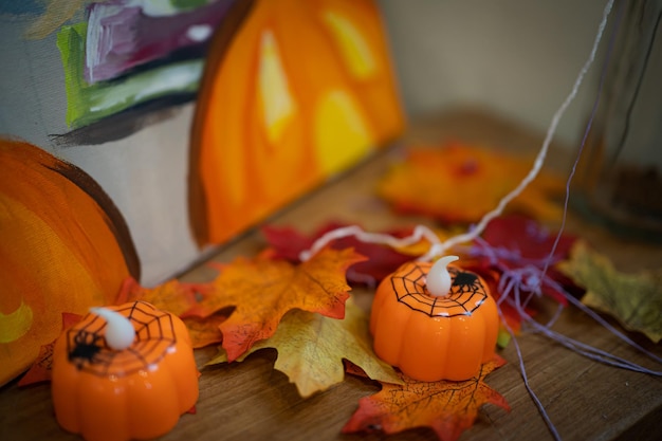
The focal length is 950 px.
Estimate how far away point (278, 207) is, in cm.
45.3
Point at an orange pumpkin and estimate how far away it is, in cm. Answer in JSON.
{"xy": [434, 322], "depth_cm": 34.3}
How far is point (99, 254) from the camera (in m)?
0.364
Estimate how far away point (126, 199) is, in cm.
37.5
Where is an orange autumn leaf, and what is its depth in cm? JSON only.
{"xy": [466, 184], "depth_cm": 47.5}
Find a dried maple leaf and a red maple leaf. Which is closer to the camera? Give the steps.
Dried maple leaf: at (322, 350), depth ≈ 35.4 cm
Red maple leaf: at (357, 270), depth ≈ 40.2 cm
Depths: 35.4 < 40.2
Answer: dried maple leaf
